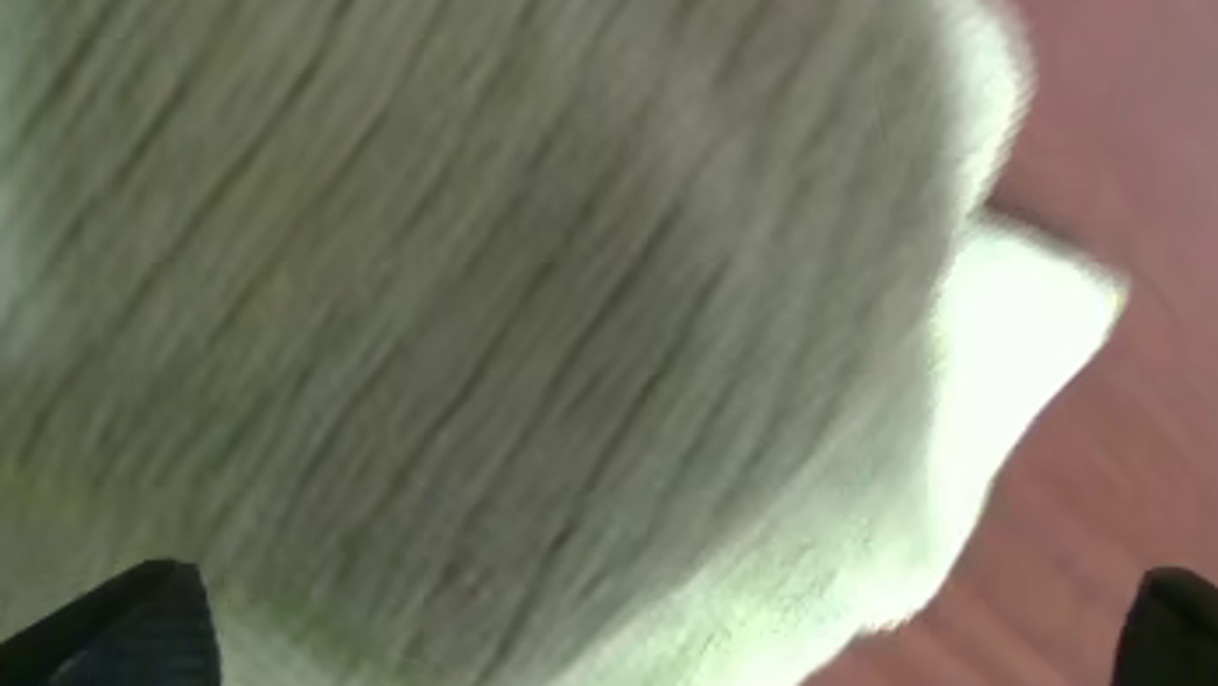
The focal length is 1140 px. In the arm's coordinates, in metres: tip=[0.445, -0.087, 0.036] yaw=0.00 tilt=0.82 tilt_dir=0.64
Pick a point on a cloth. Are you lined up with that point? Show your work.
Cloth: pixel (278, 92)
Spot straight below the gripper: (548, 582)
Error right in the image ≈ -0.025 m
Error up in the image ≈ 0.044 m
Image right, in the arm's axes = (cos(yaw), sin(yaw)) = (cos(0.00), sin(0.00)) = (1.000, 0.000)
Image up, in the arm's axes = (-sin(yaw), cos(yaw)) = (0.000, 1.000)
Move = error right × image right + error up × image up = -0.025 × (1.000, 0.000) + 0.044 × (0.000, 1.000) = (-0.025, 0.044) m
New position = tip + move = (0.445, -0.087) + (-0.025, 0.044) = (0.420, -0.043) m
Distance to move = √((-0.025)² + 0.044²) = 0.051 m
Lined up (within 0.02 m)? 0.051 ≥ 0.02, so no
